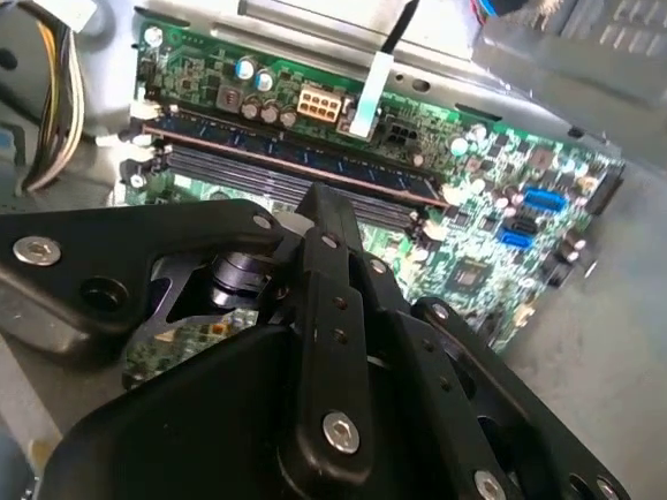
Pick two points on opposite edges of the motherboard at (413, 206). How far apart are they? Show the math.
Physical size: about 23.1 cm
Endpoints: (153, 117), (592, 267)
Size in the image = sqrt((592 - 153)^2 + (267 - 117)^2) = 464 px
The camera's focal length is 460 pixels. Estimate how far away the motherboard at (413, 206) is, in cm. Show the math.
Depth = focal length * physical size / size in the image = 460 * 23.1 / 464 = 22.9 cm
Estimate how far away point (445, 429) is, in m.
0.071
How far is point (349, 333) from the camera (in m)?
0.084
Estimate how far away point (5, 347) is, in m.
0.065
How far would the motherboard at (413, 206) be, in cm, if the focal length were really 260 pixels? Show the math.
Depth = focal length * physical size / size in the image = 260 * 23.1 / 464 = 12.9 cm
